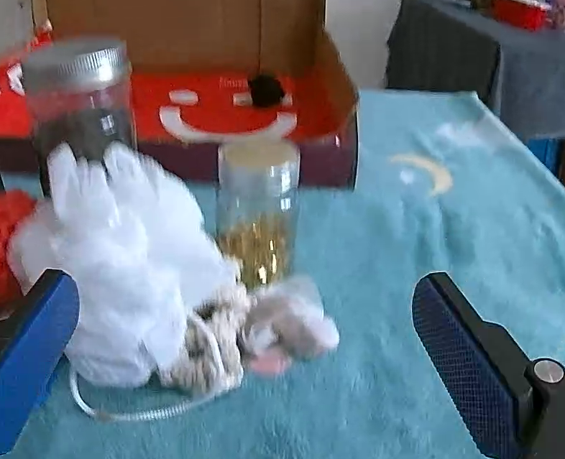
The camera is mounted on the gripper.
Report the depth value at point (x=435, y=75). Estimated at 102.5 cm.
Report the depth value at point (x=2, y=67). Estimated at 38.8 cm.
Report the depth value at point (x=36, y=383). Estimated at 8.3 cm.
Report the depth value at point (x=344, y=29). Estimated at 132.9 cm.
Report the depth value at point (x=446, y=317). Estimated at 9.6 cm.
